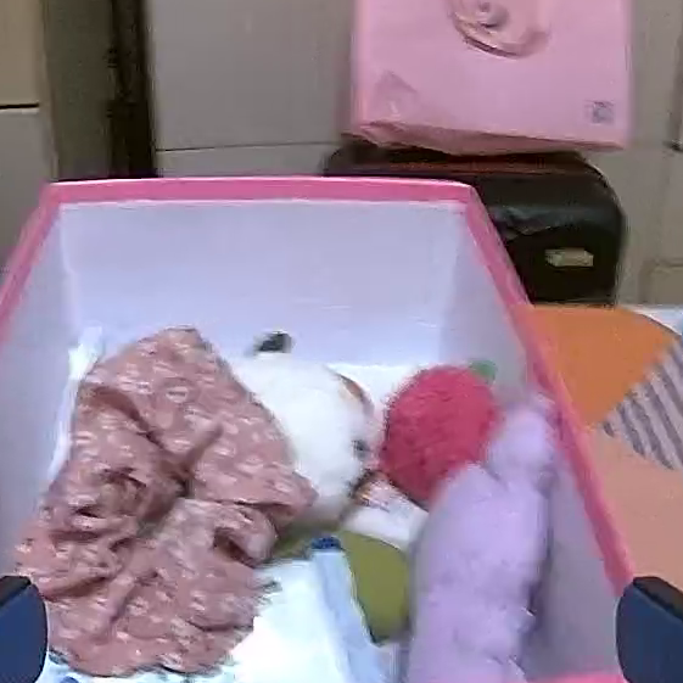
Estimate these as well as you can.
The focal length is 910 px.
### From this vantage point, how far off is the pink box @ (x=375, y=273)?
approx. 17.9 inches

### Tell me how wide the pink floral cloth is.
approx. 2.9 inches

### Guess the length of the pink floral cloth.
approx. 4.4 inches

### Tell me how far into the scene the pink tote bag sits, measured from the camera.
approx. 37.5 inches

